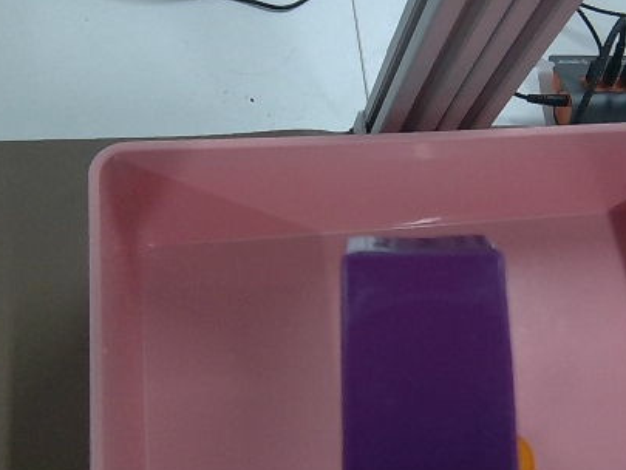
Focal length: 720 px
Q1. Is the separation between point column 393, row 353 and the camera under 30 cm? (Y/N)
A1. Y

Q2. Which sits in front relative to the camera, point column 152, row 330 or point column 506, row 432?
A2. The nearer one is point column 506, row 432.

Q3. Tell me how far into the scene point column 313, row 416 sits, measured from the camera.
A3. Looks like 37 cm.

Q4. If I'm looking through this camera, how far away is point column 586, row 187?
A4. Around 39 cm.

